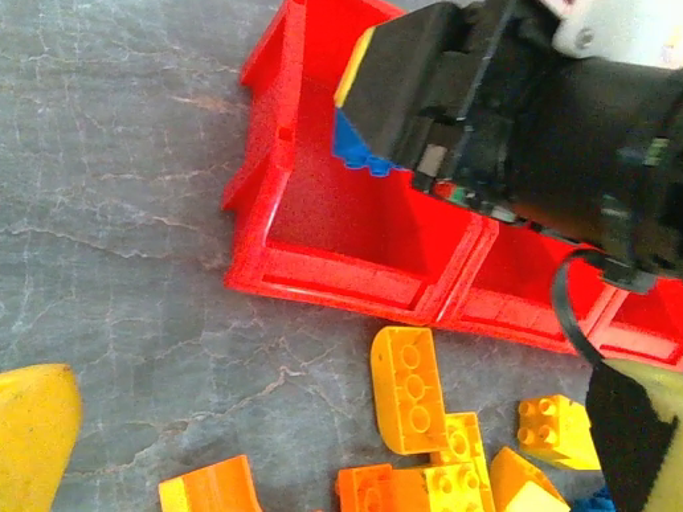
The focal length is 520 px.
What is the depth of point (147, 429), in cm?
22.6
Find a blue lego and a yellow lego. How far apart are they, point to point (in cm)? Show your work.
Blue lego: pixel (348, 147), depth ≈ 25.6 cm
Yellow lego: pixel (555, 426), depth ≈ 30.6 cm
Gap in the image plane ≈ 20.4 cm
Depth gap = 30.6 − 25.6 = 5.0 cm
Distance = √(gap in the image plane² + depth gap²) = √(20.4² + 5.0²) = 21.0 cm
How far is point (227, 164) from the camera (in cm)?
30.5
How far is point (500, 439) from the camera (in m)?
0.318
